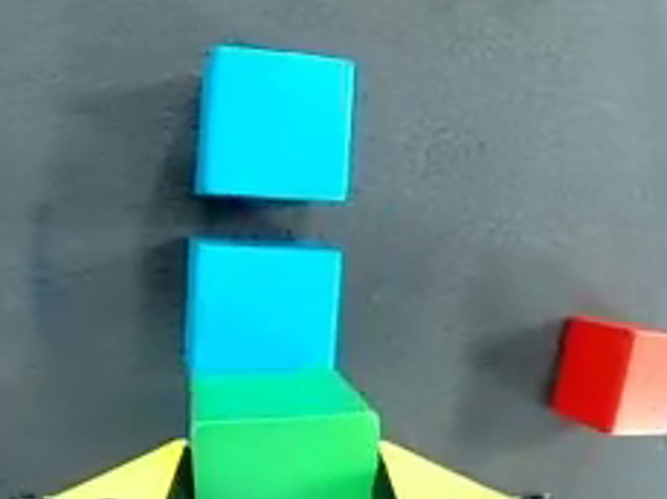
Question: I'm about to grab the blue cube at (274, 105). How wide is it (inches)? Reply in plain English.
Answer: To fit around the blue cube at (274, 105), the fingers should spread 1.2 inches.

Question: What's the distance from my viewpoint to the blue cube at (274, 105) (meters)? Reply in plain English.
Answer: From the lens, the blue cube at (274, 105) is about 0.123 meters away.

